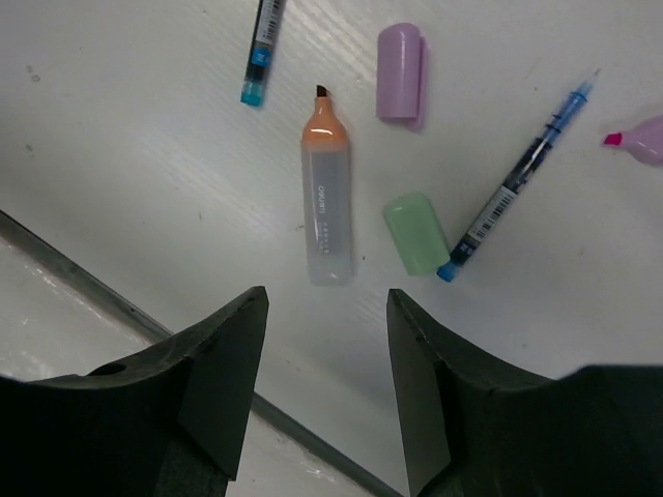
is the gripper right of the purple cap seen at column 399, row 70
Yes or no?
no
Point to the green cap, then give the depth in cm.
column 416, row 233, 20.6 cm
